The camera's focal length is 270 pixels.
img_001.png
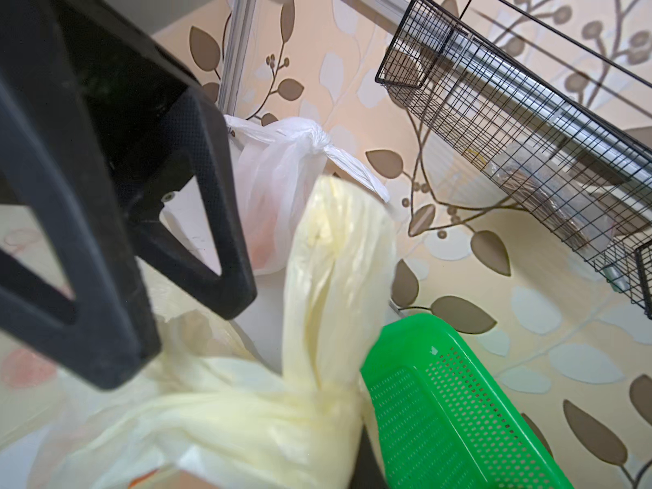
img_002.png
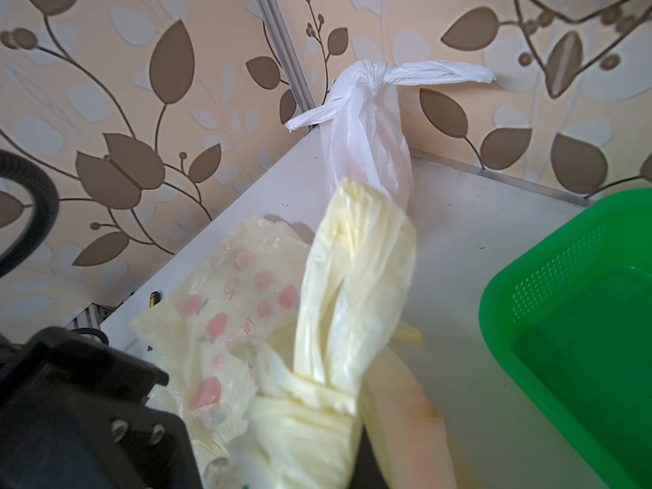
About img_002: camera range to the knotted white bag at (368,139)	39 cm.
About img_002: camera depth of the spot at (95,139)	55 cm.
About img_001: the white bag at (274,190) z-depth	43 cm.
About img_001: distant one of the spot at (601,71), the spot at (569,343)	The spot at (569,343).
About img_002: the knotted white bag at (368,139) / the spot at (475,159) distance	27 cm.
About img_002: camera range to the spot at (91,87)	52 cm.
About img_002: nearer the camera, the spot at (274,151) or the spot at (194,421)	The spot at (194,421).
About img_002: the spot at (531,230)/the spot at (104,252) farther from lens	The spot at (104,252).
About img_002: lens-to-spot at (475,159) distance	52 cm.
